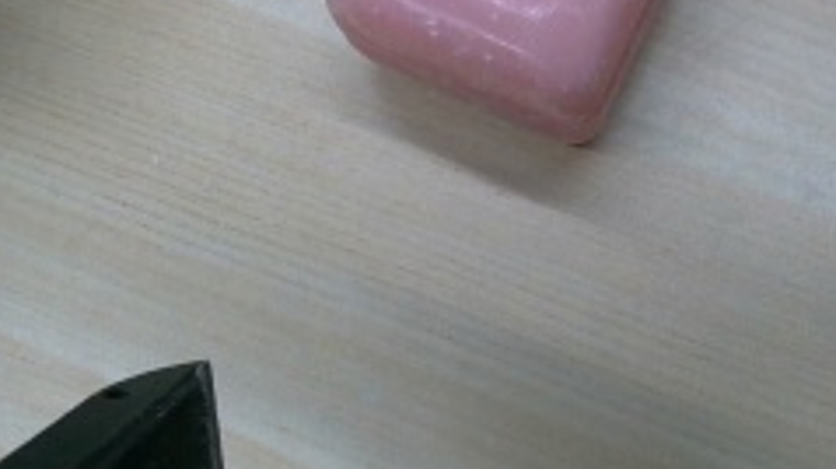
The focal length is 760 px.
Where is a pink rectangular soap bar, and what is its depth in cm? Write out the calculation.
Location: (494, 5)
Opposite edges: (348, 31), (641, 31)
Apparent size = 641 - 348 = 293 px
True size ≈ 5.1 cm
Distance from the camera = focal length · true size / apparent size = 760 · 5.1 / 293 = 13.2 cm
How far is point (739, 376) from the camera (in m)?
0.143
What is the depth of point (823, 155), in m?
0.145
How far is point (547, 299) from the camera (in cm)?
14.7
